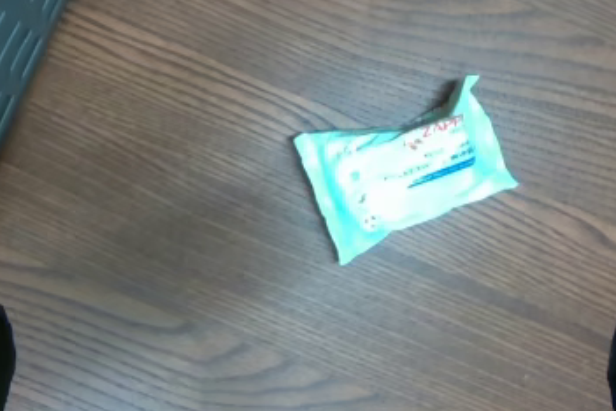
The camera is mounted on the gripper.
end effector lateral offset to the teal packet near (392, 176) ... 55 mm to the right
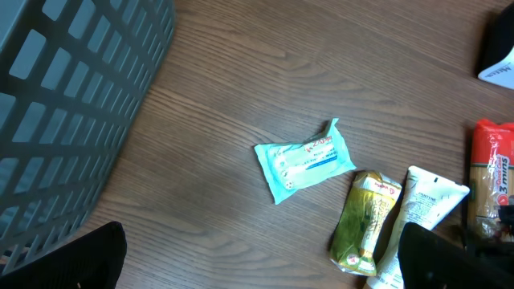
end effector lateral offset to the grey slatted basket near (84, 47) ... 119 mm to the left
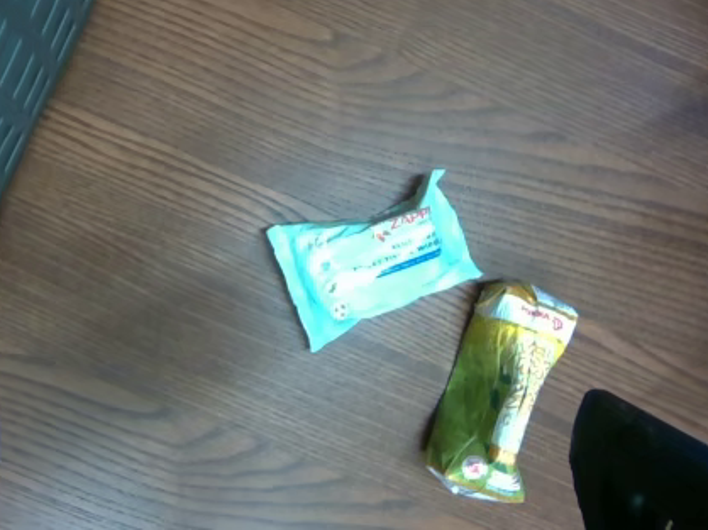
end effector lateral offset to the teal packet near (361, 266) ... 55 mm to the right
